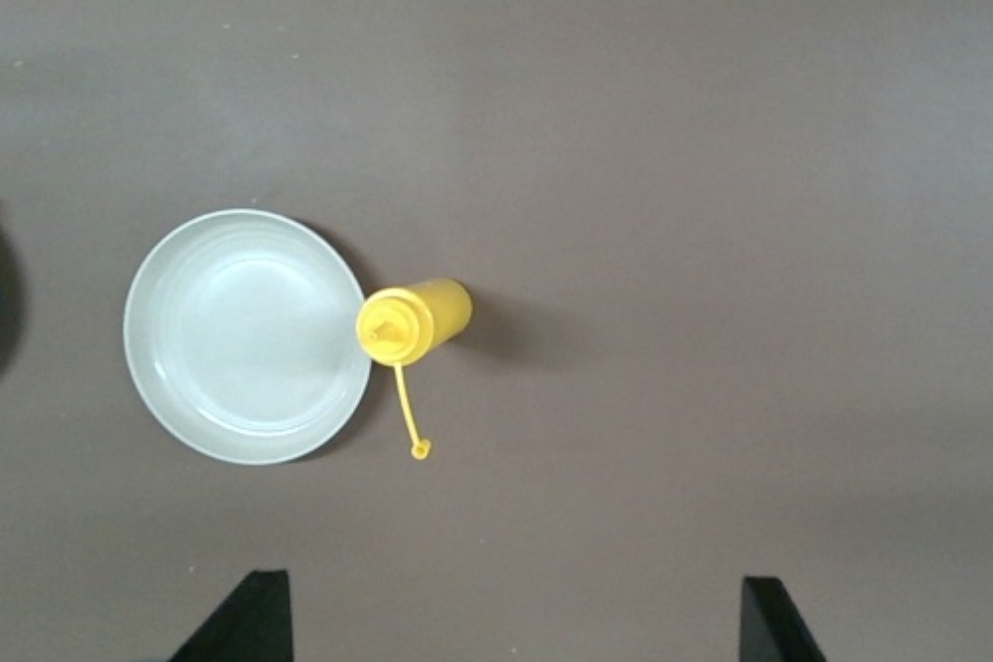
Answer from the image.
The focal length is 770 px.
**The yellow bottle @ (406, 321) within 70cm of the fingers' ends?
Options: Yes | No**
Yes

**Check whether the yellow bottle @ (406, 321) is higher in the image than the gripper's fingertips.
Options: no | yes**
yes

